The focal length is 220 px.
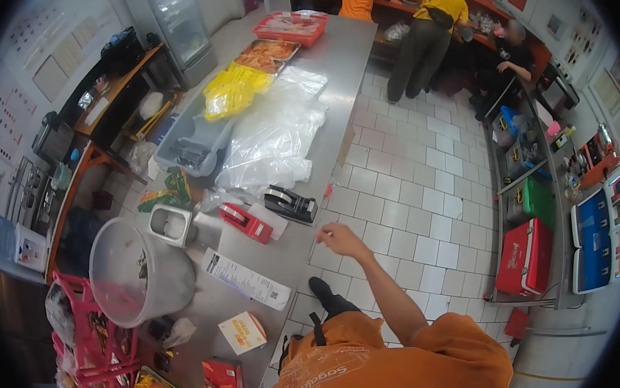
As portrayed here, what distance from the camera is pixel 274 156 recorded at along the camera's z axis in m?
0.74

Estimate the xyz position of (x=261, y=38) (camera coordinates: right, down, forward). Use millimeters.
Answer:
(-277, -885, 1014)

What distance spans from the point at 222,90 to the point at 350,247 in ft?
2.40

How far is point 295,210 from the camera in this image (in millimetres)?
646

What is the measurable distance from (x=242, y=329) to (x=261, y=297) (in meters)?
0.12

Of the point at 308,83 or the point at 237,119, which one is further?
the point at 308,83

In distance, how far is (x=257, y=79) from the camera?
800 mm

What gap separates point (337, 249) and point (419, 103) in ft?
6.87

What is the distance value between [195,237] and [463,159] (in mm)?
2167

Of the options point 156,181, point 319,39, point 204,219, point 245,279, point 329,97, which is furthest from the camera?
point 156,181

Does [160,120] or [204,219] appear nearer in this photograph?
[204,219]

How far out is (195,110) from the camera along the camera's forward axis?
0.82m

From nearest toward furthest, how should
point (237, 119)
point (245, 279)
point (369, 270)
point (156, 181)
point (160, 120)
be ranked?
1. point (369, 270)
2. point (245, 279)
3. point (237, 119)
4. point (156, 181)
5. point (160, 120)

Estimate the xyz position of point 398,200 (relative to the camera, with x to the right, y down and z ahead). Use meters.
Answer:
(0.670, 0.050, 1.594)

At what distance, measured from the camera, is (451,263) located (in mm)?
1362

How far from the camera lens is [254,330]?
52.3cm

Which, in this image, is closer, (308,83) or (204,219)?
(204,219)

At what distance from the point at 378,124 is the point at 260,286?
167.2 centimetres

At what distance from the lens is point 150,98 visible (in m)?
1.75

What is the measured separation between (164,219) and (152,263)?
33.1cm

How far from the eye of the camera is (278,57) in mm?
953

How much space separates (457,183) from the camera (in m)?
1.64

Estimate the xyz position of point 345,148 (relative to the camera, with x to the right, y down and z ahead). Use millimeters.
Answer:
(224, -284, 1353)
